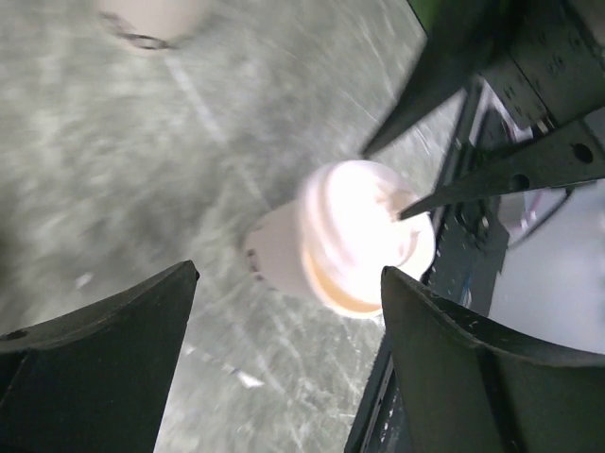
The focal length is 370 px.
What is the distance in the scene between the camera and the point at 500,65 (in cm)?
17.3

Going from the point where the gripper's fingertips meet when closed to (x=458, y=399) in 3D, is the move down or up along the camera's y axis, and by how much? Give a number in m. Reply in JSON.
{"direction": "down", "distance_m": 0.018}

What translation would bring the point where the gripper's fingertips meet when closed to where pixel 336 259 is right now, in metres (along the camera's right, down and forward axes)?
(0.024, -0.002, 0.041)

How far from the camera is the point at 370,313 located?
20.6 cm

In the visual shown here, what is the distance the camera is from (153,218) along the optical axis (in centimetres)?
26.2

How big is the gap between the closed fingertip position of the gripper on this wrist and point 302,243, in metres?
0.047

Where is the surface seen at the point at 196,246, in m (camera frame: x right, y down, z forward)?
(-0.078, 0.013, 0.276)

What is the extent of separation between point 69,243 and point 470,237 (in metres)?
0.424

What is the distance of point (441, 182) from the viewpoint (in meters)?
0.452

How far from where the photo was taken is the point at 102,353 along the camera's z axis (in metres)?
0.082

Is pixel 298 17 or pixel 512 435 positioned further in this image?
pixel 298 17

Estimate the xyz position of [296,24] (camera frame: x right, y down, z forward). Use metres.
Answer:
(-0.005, -0.199, 0.357)

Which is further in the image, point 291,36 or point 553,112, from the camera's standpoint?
point 291,36

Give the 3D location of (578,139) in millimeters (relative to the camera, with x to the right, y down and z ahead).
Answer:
(89, -29, 117)

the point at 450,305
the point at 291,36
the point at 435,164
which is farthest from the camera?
the point at 435,164

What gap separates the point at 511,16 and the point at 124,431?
0.626ft

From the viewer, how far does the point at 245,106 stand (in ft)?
1.029

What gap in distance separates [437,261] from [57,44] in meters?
0.399

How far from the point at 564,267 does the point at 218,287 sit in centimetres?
58.8

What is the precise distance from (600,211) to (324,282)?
30.60 inches

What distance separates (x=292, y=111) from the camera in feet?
1.118

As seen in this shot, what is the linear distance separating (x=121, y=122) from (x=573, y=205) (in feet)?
2.382

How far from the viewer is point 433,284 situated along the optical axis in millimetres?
415

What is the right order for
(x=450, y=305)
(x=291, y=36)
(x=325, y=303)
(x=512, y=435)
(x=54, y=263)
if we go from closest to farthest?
(x=512, y=435) → (x=450, y=305) → (x=325, y=303) → (x=54, y=263) → (x=291, y=36)

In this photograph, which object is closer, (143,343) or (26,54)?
(143,343)

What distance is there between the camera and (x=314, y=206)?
0.195m

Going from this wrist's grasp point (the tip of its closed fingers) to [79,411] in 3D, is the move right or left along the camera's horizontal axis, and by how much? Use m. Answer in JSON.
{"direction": "left", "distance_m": 0.039}
